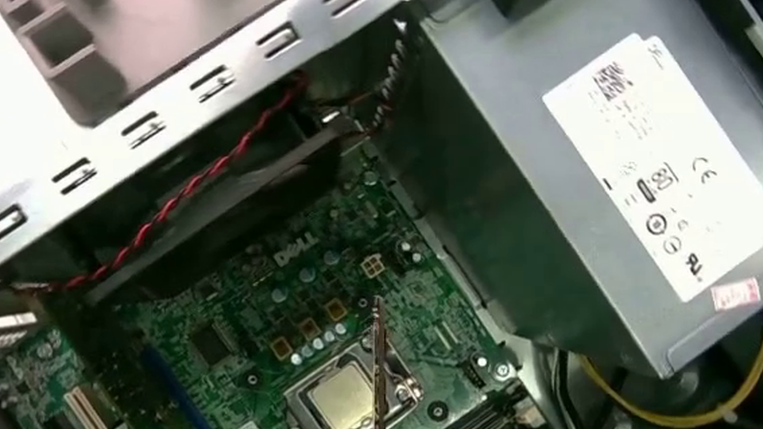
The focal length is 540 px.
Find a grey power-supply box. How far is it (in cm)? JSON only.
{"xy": [585, 146], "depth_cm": 16.5}
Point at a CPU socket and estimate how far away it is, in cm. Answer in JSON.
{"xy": [330, 402], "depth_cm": 29.5}
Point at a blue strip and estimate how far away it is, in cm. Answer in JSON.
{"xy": [151, 358], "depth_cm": 28.9}
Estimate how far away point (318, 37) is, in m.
0.147
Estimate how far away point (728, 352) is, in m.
0.306
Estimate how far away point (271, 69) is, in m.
0.146
